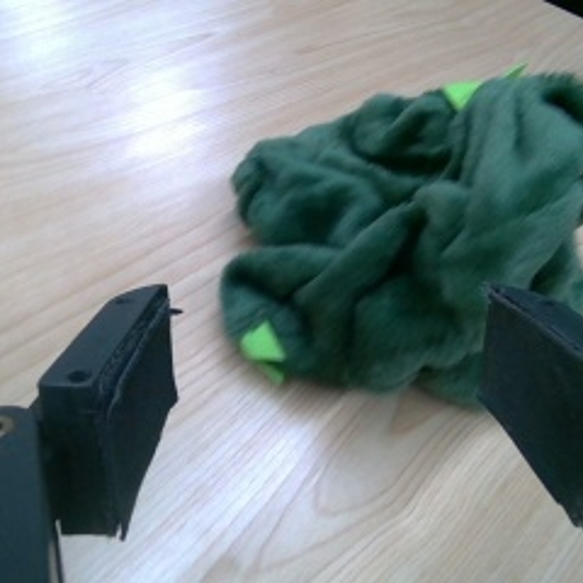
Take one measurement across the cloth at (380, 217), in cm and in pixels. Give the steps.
Actual size ≈ 13.6 cm
Opposite edges: (236, 195), (575, 248)
Apparent size = √((575 - 236)² + (248 - 195)²) = 343 px
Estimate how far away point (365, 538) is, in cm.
17.6
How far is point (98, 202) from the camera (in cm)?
26.1
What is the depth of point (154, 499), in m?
0.177
